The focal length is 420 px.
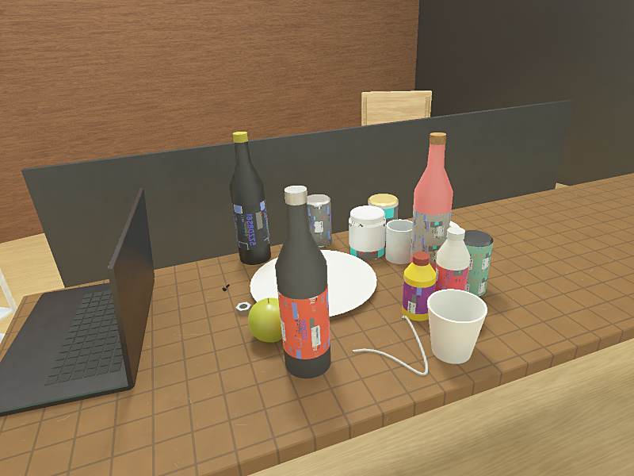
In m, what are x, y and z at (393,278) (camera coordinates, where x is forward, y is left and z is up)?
(0.911, -0.166, -0.087)

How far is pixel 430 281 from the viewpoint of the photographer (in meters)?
0.74

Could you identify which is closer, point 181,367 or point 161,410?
point 161,410

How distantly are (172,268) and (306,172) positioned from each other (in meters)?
0.55

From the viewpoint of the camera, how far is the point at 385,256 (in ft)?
3.26

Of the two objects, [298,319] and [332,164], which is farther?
[332,164]

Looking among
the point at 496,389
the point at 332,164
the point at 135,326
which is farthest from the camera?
the point at 496,389

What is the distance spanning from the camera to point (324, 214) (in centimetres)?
101.1

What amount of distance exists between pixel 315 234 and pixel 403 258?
223 mm

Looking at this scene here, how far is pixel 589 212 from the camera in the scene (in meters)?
1.17

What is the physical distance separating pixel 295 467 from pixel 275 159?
956mm

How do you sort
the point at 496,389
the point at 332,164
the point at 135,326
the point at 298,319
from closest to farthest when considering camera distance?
the point at 298,319
the point at 135,326
the point at 332,164
the point at 496,389

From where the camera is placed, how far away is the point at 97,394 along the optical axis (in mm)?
643

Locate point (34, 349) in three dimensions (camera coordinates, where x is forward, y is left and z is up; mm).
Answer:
(735, 495, -195)

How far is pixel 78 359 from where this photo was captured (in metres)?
0.70

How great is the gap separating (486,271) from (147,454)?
2.114ft

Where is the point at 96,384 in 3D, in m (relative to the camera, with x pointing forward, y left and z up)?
(0.654, 0.344, -0.228)

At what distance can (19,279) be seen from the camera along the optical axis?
2.42 m

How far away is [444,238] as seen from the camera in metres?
0.86

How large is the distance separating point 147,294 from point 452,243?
1.949 feet

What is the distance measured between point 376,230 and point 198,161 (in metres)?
0.59

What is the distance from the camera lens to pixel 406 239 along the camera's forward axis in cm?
93.6

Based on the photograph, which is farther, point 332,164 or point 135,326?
point 332,164
